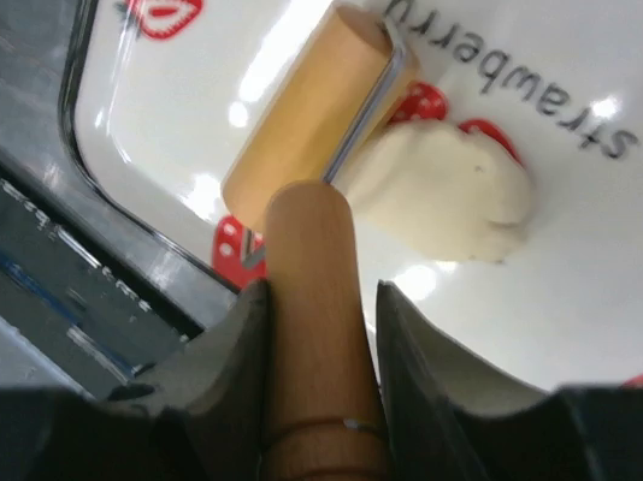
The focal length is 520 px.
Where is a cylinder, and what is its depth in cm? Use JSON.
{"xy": [316, 111], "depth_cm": 18.1}
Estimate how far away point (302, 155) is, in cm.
19.2
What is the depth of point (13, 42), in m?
0.273
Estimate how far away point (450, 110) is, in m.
0.205
